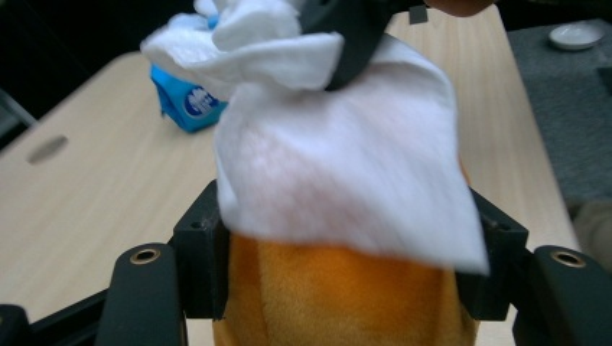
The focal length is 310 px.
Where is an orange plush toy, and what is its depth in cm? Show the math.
Position in the image: (339, 296)
Edges: (230, 290), (456, 290)
Size in the image = 456 − 230 = 226 px
Physical size ≈ 5.5 cm
Distance = focal length × physical size / size in the image = 310 × 5.5 / 226 = 7.5 cm
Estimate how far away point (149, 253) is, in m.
0.069
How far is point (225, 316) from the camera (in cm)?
7.8
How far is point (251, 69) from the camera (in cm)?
7.1
